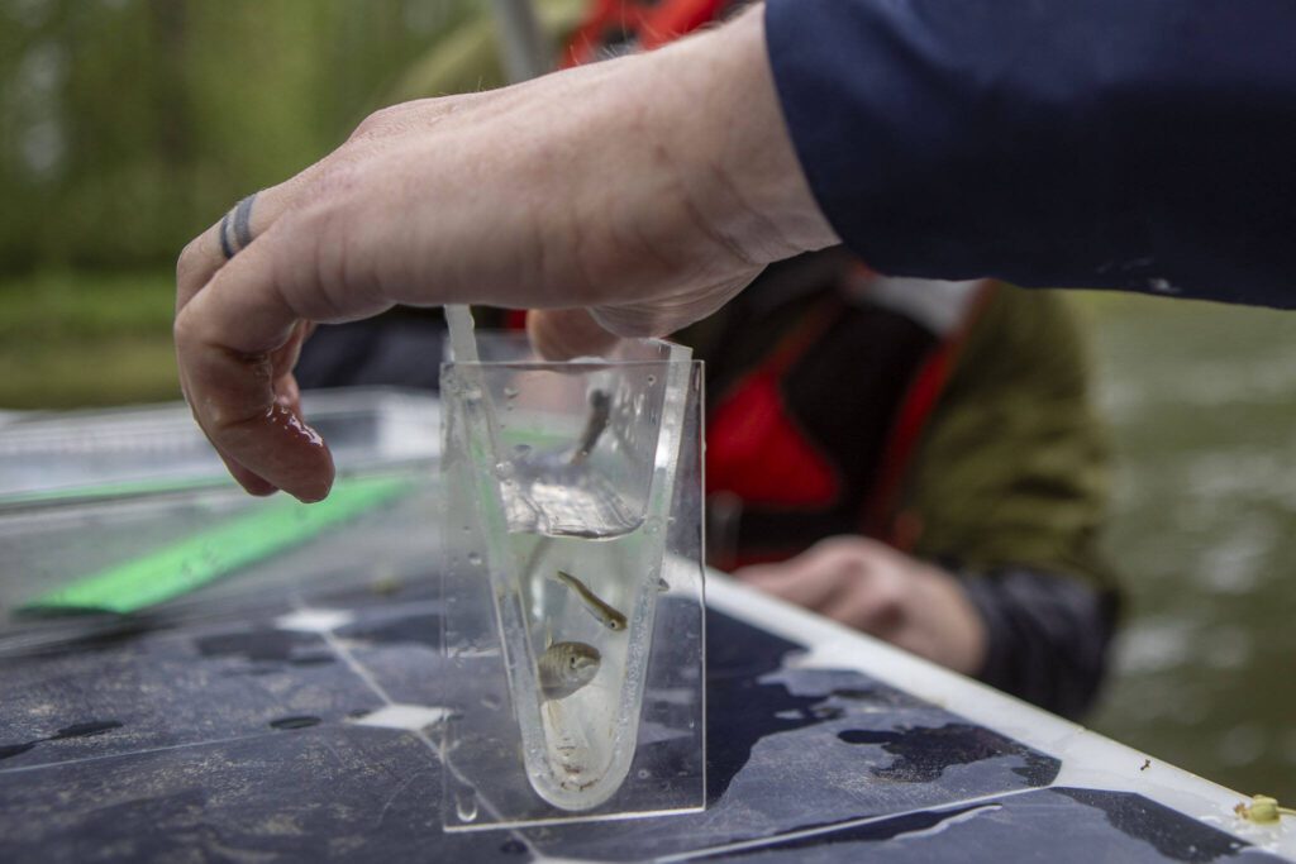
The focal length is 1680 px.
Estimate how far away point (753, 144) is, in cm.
35.8
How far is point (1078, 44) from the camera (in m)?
0.34
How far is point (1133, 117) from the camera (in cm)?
34.4
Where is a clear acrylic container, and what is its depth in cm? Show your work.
Position in the image: (575, 587)
Endpoints: (567, 820), (579, 362)
Apparent span = √((579 - 567)² + (820 - 362)²) = 458 px
Real span ≈ 11.3 cm
Distance = focal length · real span / apparent span = 1680 · 11.3 / 458 = 41.4 cm
